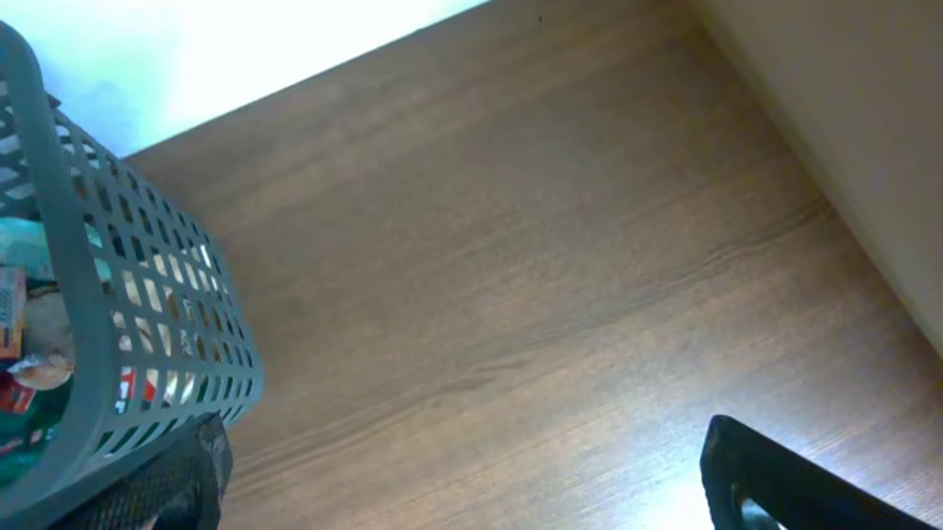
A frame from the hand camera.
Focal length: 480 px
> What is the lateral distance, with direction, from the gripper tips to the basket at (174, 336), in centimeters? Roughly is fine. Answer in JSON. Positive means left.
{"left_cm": 19}
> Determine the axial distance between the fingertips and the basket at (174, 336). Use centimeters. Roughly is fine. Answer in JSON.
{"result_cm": 19}
